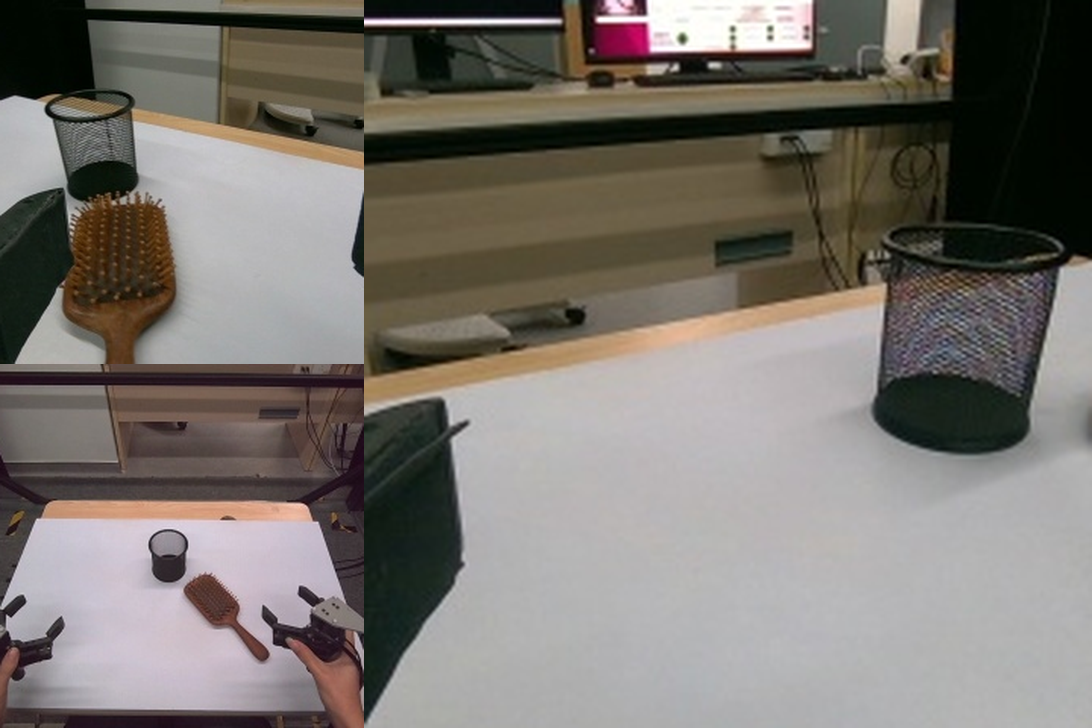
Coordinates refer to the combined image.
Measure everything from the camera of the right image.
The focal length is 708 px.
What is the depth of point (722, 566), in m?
0.28
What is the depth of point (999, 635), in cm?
24.4
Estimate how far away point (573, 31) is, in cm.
169.2
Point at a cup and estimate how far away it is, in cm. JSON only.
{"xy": [967, 336], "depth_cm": 33.4}
